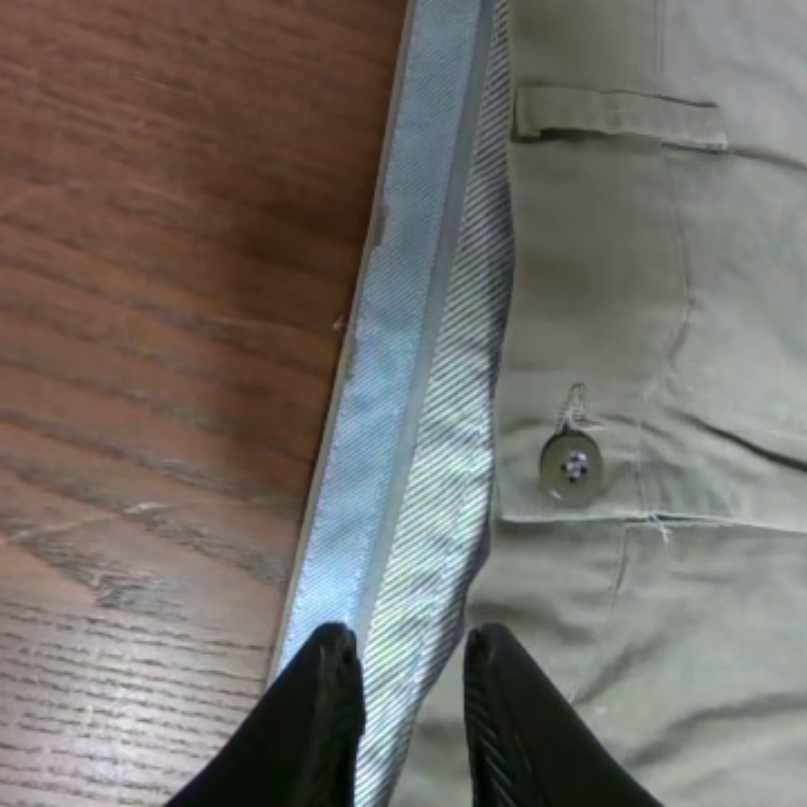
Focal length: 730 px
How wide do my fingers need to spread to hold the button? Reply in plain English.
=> Around 1.5 cm, I'd say.
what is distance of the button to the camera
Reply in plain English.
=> Estimated at 17.7 cm.
